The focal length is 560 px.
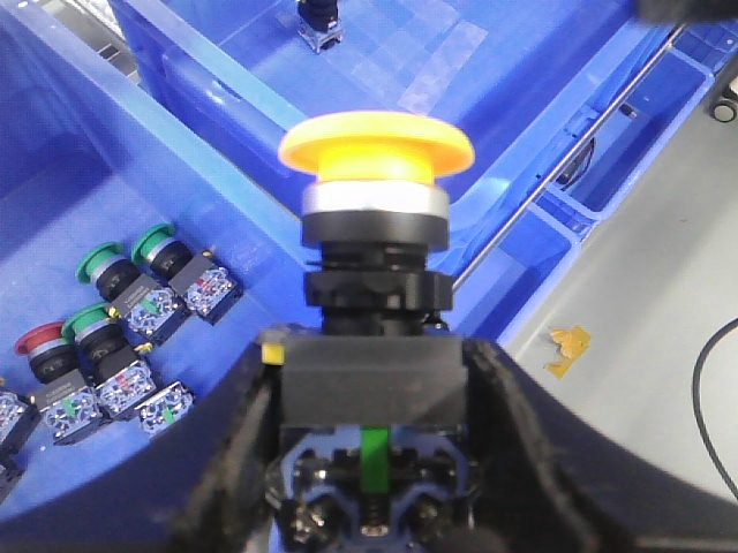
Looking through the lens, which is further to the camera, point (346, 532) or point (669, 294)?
point (669, 294)

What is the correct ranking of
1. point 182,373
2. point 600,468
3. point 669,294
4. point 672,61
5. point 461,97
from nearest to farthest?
point 600,468 → point 182,373 → point 461,97 → point 672,61 → point 669,294

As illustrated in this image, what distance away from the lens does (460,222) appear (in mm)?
287

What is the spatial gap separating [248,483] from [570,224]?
0.96m

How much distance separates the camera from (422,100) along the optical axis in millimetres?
527

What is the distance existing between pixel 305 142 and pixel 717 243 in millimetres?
1553

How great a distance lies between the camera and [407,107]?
20.62 inches

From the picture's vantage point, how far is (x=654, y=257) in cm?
137.4

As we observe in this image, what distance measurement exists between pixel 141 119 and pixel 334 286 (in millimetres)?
252

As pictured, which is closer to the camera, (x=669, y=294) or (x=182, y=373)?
(x=182, y=373)

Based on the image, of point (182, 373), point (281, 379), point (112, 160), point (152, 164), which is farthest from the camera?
point (112, 160)

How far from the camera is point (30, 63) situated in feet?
1.24

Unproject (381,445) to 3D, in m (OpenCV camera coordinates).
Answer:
(0.002, 0.029, 0.085)

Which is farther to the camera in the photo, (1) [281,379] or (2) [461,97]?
(2) [461,97]

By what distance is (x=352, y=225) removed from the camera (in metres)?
0.09

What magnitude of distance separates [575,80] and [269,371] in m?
0.30

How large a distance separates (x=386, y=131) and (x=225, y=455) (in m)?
0.05

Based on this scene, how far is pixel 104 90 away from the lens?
1.013 ft

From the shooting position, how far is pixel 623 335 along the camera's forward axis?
128.6 cm

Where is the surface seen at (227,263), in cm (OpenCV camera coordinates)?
(-10.2, 0.9, 40.6)

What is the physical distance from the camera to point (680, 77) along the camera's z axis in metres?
1.19

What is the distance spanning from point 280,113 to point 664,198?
4.567ft

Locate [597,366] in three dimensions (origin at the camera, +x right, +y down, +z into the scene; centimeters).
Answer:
(50.3, 25.6, 125.5)
